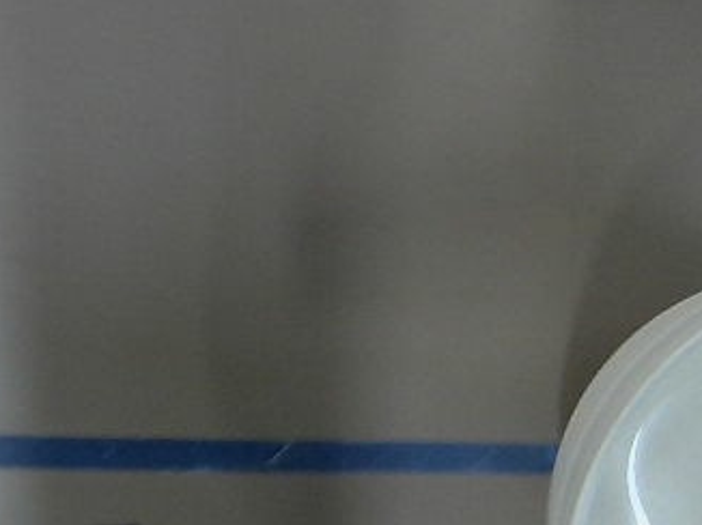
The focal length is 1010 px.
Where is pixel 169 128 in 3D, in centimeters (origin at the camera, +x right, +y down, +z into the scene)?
(-4.7, -3.5, 26.1)

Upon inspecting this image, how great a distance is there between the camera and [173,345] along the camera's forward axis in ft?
0.901

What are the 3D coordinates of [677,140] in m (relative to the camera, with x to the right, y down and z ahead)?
(0.092, -0.034, 0.279)

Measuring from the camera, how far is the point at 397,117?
268 mm

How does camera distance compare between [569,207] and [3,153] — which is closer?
[3,153]

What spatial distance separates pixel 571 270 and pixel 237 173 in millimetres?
97

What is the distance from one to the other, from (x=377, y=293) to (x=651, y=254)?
0.079m

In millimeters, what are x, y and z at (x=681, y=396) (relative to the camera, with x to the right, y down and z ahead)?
(97, 39, 296)

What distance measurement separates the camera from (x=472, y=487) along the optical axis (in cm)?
29.6

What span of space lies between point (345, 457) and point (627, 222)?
4.07 inches

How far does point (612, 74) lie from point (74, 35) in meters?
0.143

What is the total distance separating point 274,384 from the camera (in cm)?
28.1

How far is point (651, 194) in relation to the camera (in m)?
0.282

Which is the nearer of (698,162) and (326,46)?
(326,46)

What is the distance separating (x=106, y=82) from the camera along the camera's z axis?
0.256m

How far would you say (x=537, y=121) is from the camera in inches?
10.74

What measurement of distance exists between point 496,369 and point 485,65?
86 millimetres

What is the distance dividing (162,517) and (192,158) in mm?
100

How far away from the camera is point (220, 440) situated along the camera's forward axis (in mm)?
283

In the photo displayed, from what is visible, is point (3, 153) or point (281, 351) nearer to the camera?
point (3, 153)

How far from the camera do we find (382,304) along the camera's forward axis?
0.279 m
